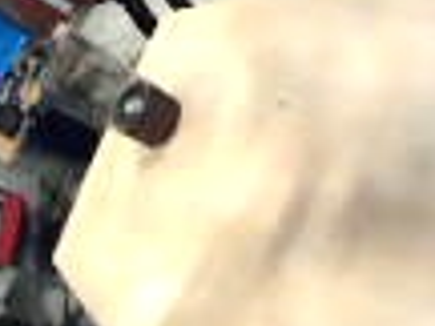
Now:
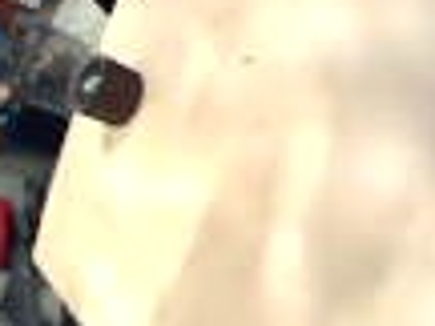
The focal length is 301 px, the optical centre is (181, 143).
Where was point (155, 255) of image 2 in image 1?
[177, 271]
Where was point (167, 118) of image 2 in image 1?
[200, 146]
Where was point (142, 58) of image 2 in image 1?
[181, 87]
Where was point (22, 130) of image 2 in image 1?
[44, 132]
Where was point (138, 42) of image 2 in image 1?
[179, 71]
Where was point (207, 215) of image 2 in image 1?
[230, 240]
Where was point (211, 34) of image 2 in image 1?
[248, 72]
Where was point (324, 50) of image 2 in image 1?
[351, 102]
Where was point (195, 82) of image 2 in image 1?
[229, 116]
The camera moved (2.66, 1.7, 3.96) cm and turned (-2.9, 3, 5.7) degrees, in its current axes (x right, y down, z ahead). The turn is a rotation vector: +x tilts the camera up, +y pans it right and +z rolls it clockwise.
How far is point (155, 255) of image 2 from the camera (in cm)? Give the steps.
Same point in image 1: (177, 271)
Lens distortion: too large to triangulate
Depth by eye ~ 41.7 cm
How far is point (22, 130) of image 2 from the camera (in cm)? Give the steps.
Same point in image 1: (44, 132)
Lens distortion: too large to triangulate
Depth by eye ~ 213.6 cm
